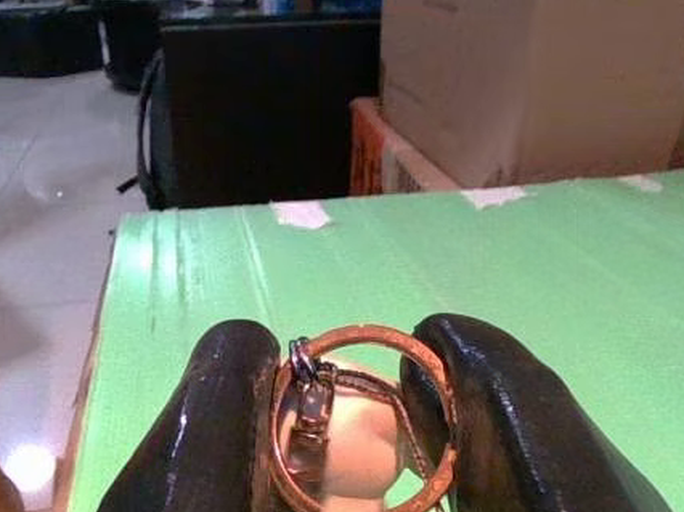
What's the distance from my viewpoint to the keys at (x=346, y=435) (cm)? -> Estimated at 8.9cm.
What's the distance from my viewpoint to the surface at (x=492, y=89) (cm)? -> Estimated at 53.5cm.
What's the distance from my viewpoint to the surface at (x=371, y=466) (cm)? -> Estimated at 8.7cm.
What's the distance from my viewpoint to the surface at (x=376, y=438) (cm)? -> Estimated at 8.9cm.
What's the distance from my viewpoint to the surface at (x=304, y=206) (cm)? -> Estimated at 44.1cm.
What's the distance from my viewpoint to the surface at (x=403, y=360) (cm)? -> Estimated at 9.5cm.
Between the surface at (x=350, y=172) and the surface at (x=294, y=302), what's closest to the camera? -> The surface at (x=294, y=302), by the look of it.
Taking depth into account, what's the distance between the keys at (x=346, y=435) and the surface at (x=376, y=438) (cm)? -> Roughly 0.4cm.
